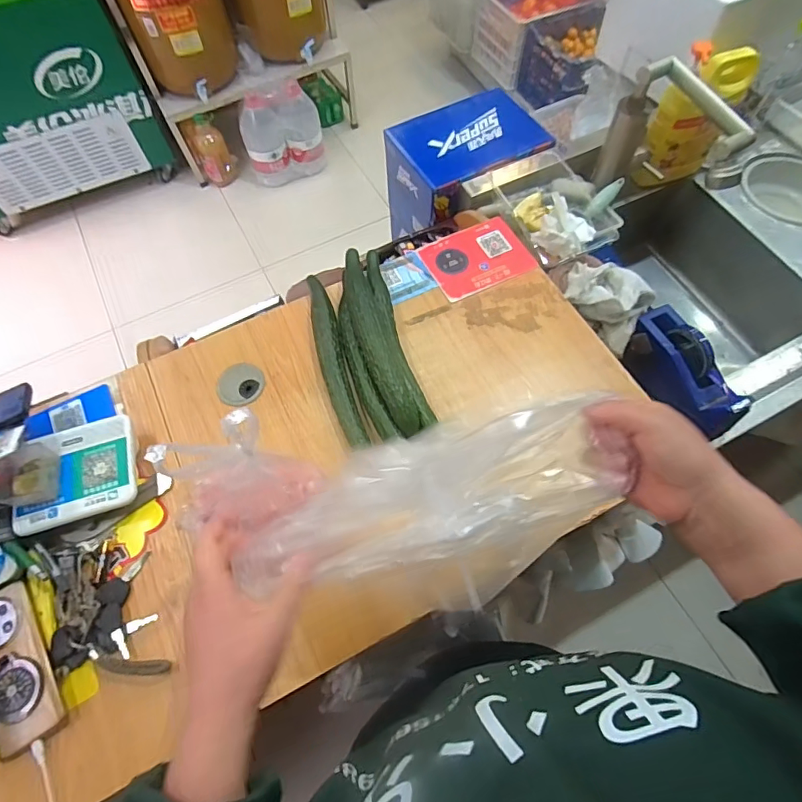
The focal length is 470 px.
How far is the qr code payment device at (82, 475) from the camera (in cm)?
56.9
